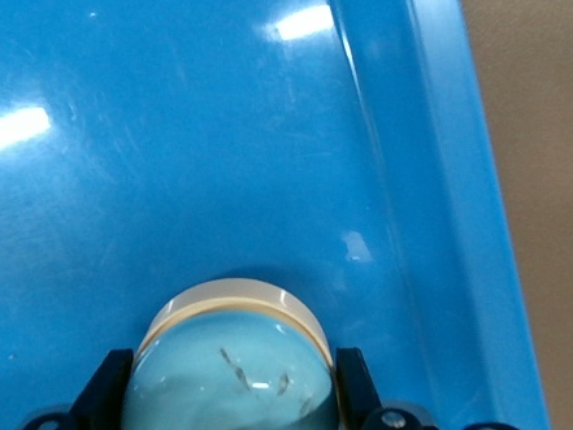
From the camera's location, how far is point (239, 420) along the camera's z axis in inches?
4.67

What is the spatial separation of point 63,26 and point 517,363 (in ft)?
0.539

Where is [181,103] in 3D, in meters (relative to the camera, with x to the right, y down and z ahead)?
(-0.032, -0.034, 0.152)

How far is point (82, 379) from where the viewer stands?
0.168 metres

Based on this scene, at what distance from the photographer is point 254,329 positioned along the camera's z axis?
12.7 centimetres

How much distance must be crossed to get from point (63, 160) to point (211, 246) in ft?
0.176

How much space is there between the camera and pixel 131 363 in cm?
15.3

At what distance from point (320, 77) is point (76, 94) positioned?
0.075 metres

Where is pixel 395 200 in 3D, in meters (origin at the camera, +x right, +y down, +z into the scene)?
(0.033, -0.005, 0.156)

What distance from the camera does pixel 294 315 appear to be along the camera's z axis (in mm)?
140

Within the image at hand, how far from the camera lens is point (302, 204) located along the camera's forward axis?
0.160 m

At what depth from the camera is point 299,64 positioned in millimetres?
151

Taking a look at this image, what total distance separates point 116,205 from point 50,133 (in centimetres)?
3.0

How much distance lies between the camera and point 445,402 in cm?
16.8

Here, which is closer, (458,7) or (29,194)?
(458,7)

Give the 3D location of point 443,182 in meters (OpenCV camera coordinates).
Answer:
(0.042, -0.009, 0.135)

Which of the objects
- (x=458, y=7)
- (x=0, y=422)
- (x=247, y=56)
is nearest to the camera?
(x=458, y=7)

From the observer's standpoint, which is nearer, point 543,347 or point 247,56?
point 247,56

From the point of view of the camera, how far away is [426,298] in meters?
0.159

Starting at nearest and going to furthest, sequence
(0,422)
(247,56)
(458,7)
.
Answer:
(458,7), (247,56), (0,422)

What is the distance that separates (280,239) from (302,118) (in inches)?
1.53

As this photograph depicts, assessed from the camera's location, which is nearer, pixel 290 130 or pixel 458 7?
pixel 458 7
